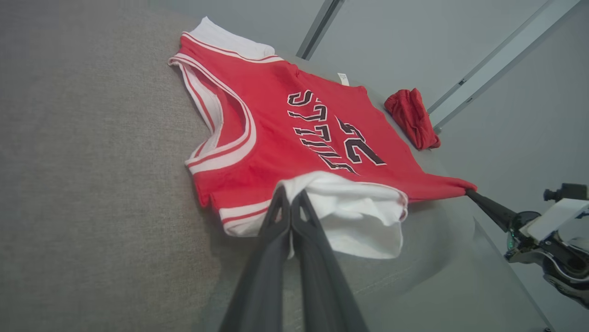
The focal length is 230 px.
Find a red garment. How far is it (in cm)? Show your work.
Location: (403, 104)
Opposite edges: (398, 91), (422, 149)
Size in the image = √((422 − 398)² + (149 − 91)²) = 63 px
Actual size ≈ 14.9 cm
Depth = focal length × actual size ÷ size in the image = 230 × 14.9 ÷ 63 = 54.4 cm
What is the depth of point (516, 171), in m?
0.993
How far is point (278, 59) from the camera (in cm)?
35.5
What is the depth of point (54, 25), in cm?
20.0
